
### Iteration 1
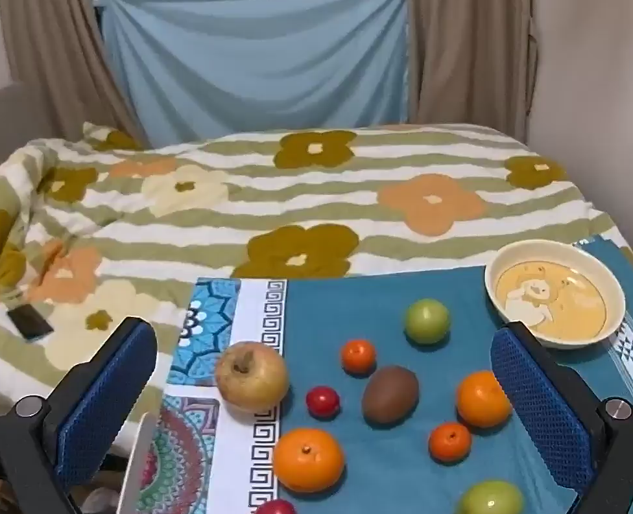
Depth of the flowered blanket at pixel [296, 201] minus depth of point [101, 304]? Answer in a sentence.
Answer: From the camera, the flowered blanket at pixel [296, 201] is more distant than point [101, 304] by 28.2 cm.
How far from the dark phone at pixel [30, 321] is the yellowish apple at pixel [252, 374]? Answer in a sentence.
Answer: Measured point to point, the yellowish apple at pixel [252, 374] and the dark phone at pixel [30, 321] are 68.8 cm apart.
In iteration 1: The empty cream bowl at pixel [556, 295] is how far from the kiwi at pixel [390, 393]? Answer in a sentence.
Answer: The real-world distance between the kiwi at pixel [390, 393] and the empty cream bowl at pixel [556, 295] is approximately 28.4 cm.
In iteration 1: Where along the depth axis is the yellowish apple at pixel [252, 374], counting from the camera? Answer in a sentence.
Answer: The depth of the yellowish apple at pixel [252, 374] is 35.7 cm.

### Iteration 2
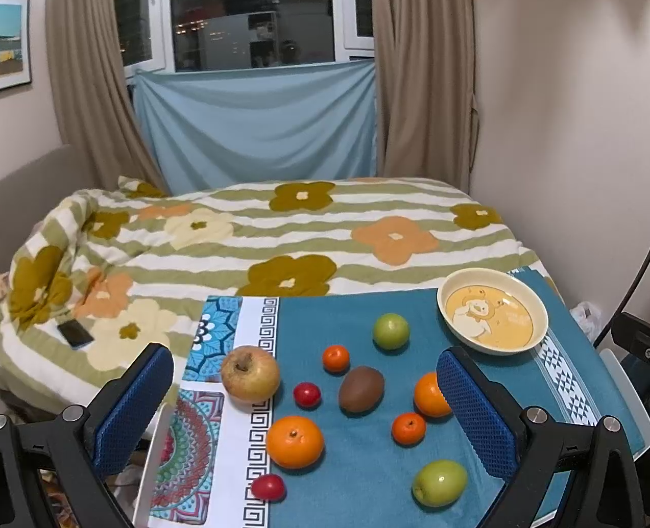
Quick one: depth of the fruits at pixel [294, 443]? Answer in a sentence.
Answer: The distance from the camera to the fruits at pixel [294, 443] is 27.7 cm.

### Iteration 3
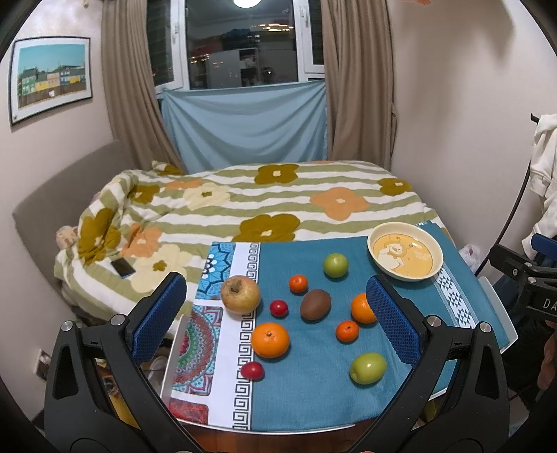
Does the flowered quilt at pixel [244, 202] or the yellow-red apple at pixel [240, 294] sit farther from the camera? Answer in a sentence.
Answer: Of the flowered quilt at pixel [244, 202] and the yellow-red apple at pixel [240, 294], the one farther from the camera is the flowered quilt.
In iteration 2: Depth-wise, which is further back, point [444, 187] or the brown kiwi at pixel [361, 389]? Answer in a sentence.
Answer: Of point [444, 187] and the brown kiwi at pixel [361, 389], the more distant from the viewpoint is point [444, 187].

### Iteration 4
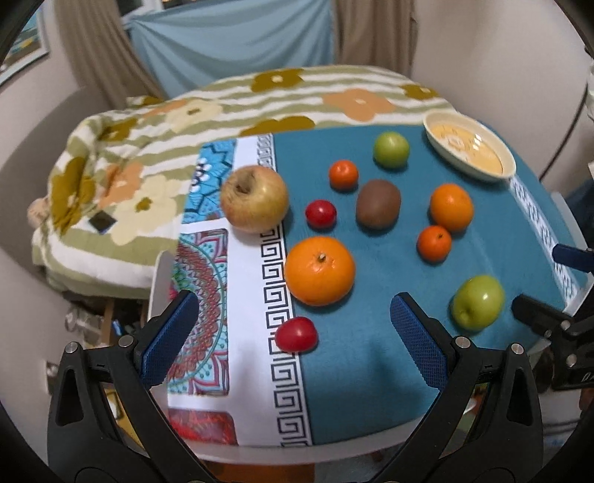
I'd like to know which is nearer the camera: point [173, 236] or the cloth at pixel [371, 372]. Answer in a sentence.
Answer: Of point [173, 236] and the cloth at pixel [371, 372], the one in front from the camera's view is the cloth at pixel [371, 372].
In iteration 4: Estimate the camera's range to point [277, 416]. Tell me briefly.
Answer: Point [277, 416] sits 14.0 cm from the camera.

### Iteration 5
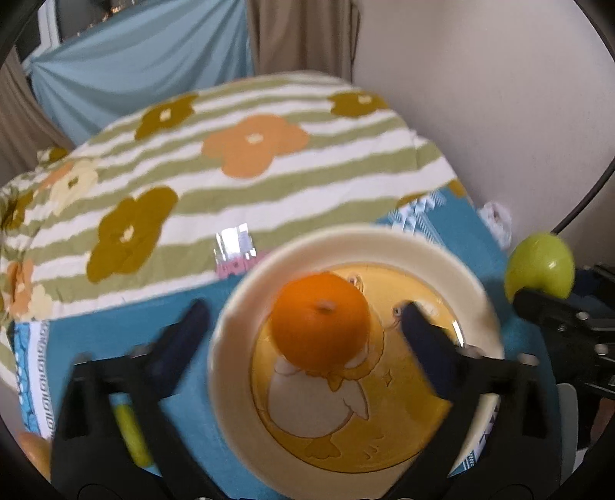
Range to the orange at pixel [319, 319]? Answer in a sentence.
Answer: The image puts the orange at pixel [319, 319] at a depth of 11.2 cm.

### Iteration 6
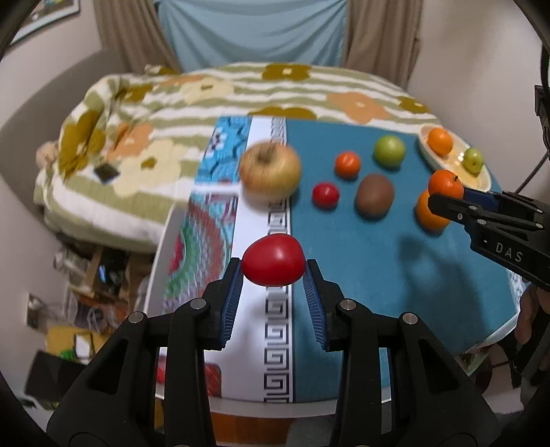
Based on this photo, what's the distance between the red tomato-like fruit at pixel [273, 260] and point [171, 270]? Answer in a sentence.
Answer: From the red tomato-like fruit at pixel [273, 260] to point [171, 270] it is 14.5 cm.
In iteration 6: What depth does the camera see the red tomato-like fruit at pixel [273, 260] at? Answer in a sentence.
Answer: The camera is separated from the red tomato-like fruit at pixel [273, 260] by 10.6 cm.
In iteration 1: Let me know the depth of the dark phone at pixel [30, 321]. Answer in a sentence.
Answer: The estimated depth of the dark phone at pixel [30, 321] from the camera is 72.4 cm.
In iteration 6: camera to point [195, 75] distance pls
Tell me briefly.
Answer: The distance from the camera to point [195, 75] is 96.3 cm.
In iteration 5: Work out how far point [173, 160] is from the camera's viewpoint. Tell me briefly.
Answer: Point [173, 160] appears at a camera distance of 55.3 cm.
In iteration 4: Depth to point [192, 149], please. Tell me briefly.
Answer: Point [192, 149] has a depth from the camera of 71.2 cm.
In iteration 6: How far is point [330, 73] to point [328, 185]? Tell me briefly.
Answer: The estimated distance from point [328, 185] to point [330, 73] is 106.9 cm.
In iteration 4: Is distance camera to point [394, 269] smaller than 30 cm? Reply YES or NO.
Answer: YES
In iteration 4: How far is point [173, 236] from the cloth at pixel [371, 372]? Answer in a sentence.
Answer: The straight-line distance between point [173, 236] and the cloth at pixel [371, 372] is 49.6 cm.
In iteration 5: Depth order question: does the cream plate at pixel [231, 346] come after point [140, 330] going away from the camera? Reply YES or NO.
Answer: NO
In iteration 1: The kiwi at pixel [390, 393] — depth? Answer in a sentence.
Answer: The kiwi at pixel [390, 393] appears at a camera distance of 35.8 cm.
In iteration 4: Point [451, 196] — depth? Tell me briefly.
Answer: The distance between the lens and point [451, 196] is 20.7 cm.
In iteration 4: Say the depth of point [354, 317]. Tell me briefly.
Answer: Point [354, 317] sits 19.1 cm from the camera.
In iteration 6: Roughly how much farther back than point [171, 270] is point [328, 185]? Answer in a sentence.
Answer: With point [171, 270] set to zero depth, point [328, 185] sits at 4.7 cm.
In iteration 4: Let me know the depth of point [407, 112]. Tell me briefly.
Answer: From the lens, point [407, 112] is about 74.6 cm away.
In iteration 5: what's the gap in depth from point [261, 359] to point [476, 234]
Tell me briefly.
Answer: Depth-wise, point [476, 234] exceeds point [261, 359] by 5.6 cm.
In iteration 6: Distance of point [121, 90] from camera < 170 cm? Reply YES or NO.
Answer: YES
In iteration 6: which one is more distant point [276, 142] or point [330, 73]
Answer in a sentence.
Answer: When point [276, 142] and point [330, 73] are compared by camera distance, the farther is point [330, 73].
